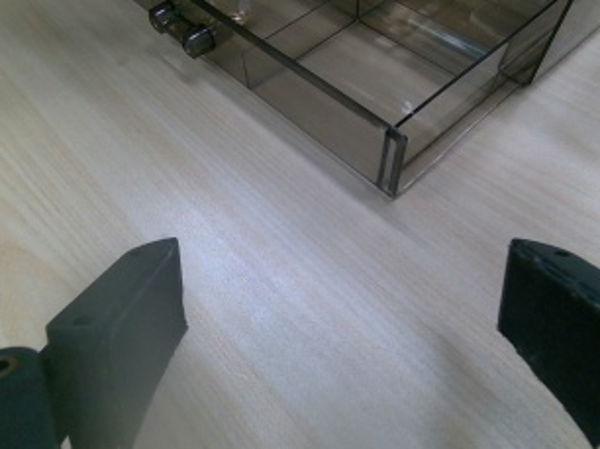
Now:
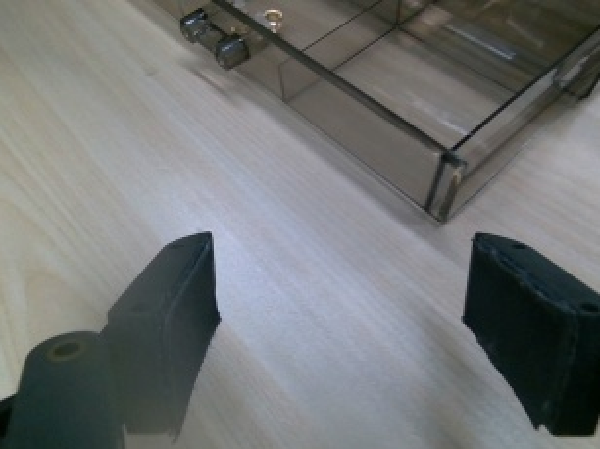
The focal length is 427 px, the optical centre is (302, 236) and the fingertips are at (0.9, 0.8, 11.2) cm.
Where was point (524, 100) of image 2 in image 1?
[467, 84]
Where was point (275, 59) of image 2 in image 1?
[239, 48]
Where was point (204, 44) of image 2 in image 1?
[173, 33]
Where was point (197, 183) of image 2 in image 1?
[164, 163]
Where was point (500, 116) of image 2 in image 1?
[444, 98]
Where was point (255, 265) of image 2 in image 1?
[217, 238]
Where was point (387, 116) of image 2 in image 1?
[339, 98]
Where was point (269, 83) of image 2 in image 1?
[234, 70]
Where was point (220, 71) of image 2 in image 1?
[187, 59]
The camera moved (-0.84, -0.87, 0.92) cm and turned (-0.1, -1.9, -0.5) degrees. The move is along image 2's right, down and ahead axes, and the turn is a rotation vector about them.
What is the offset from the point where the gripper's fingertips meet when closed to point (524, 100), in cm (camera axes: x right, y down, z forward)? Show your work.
Same point in image 1: (467, 84)
Lens distortion: small
With the camera's turn undone = (467, 84) rotated by (0.1, 1.9, 0.5) degrees = (485, 83)
Parallax in x = 485 - 524 = -39 px
Pixels from centre = 485 - 302 = 183 px
Depth = (focal length · move right - pixels from centre · move ahead) / parallax = (427 · (-0.84) - 183 · 0.92) / (-39) = (-358.68 - 168.36) / (-39) = -527.04 / (-39) = 13.5 cm
Right of the camera = (x - centre x) · depth / focal length = (524 - 302) · 13.5 / 427 = 7.0 cm
Down from the camera = (y - centre y) · depth / focal length = (100 - 236) · 13.5 / 427 = -4.3 cm
Offset = (right, down, depth) - fingertips = (7.0, -4.3, 13.5) - (0.9, 0.8, 11.2) = (6.1, -5.1, 2.3) cm
If I closed now, would that point be between the fingertips? no
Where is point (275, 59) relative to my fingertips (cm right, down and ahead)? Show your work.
Same point in image 1: (239, 48)
Lens distortion: small
With the camera's turn undone = (239, 48) rotated by (0.1, 1.9, 0.5) degrees = (255, 47)
Parallax in x = 255 - 275 = -20 px
Pixels from centre = 255 - 302 = -47 px
Depth = (focal length · move right - pixels from centre · move ahead) / parallax = (427 · (-0.84) - (-47) · 0.92) / (-20) = (-358.68 - (-43.24)) / (-20) = -315.44 / (-20) = 15.8 cm
Right of the camera = (x - centre x) · depth / focal length = (275 - 302) · 15.8 / 427 = -1.0 cm
Down from the camera = (y - centre y) · depth / focal length = (59 - 236) · 15.8 / 427 = -6.5 cm
Offset = (right, down, depth) - fingertips = (-1.0, -6.5, 15.8) - (0.9, 0.8, 11.2) = (-1.9, -7.3, 4.6) cm
If I closed now, would that point be between the fingertips? no
